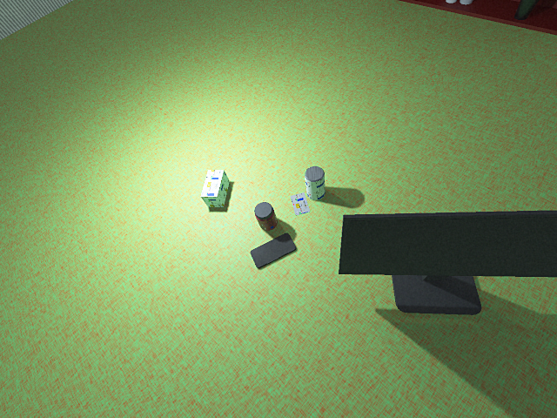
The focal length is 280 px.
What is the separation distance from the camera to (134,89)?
61.75 inches

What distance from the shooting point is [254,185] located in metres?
1.100

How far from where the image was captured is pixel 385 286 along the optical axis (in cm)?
83.4

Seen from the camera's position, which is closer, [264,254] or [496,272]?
[496,272]

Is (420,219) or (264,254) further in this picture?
(264,254)

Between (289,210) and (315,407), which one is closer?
(315,407)

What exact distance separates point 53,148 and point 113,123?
1.047ft

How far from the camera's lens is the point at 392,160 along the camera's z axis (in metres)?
1.054

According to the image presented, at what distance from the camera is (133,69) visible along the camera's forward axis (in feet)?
5.502

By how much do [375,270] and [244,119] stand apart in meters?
0.904

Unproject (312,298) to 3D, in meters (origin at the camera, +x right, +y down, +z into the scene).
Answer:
(0.101, 0.270, 0.850)

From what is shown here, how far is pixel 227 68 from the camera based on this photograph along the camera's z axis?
1.527 m

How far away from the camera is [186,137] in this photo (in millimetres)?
1301

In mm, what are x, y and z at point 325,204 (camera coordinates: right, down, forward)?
(167, -17, 1006)

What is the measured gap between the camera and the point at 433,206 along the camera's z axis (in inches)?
36.84

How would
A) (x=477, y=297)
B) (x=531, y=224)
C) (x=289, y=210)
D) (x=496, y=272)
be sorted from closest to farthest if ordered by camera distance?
(x=531, y=224) < (x=496, y=272) < (x=477, y=297) < (x=289, y=210)

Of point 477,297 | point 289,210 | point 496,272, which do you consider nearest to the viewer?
point 496,272

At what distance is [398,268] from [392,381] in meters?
0.289

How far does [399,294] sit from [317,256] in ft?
0.858

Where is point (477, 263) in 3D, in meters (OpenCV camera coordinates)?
(0.460, 0.126, 0.649)

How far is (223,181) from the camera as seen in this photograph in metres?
1.062

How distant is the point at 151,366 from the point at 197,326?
6.39 inches

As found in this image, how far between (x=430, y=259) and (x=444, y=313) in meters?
0.239
